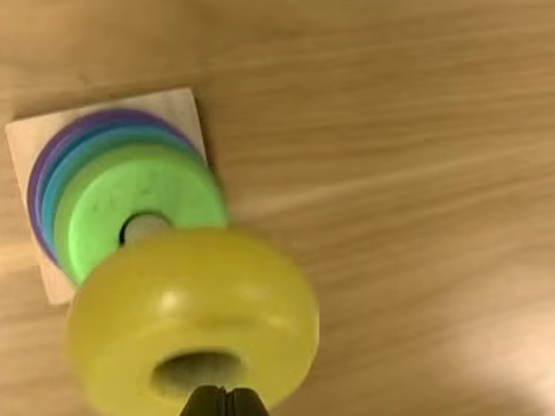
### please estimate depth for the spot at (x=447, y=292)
370 mm

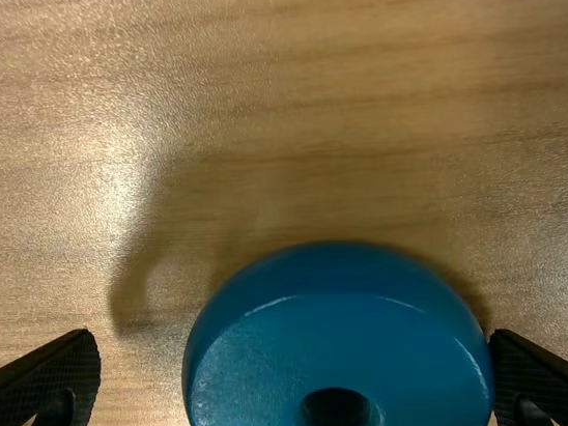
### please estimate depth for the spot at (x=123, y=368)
110 mm

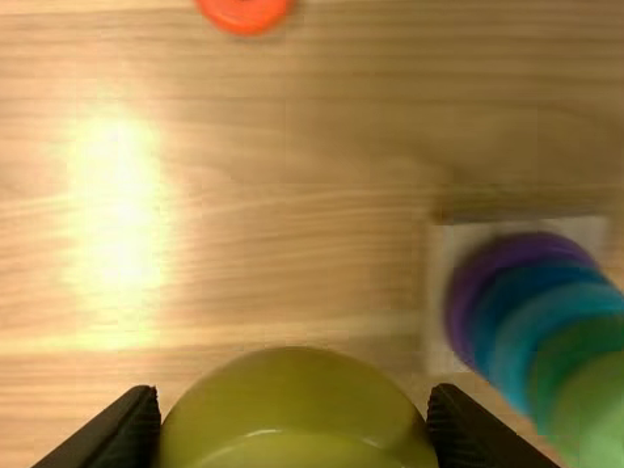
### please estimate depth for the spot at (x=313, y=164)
245 mm

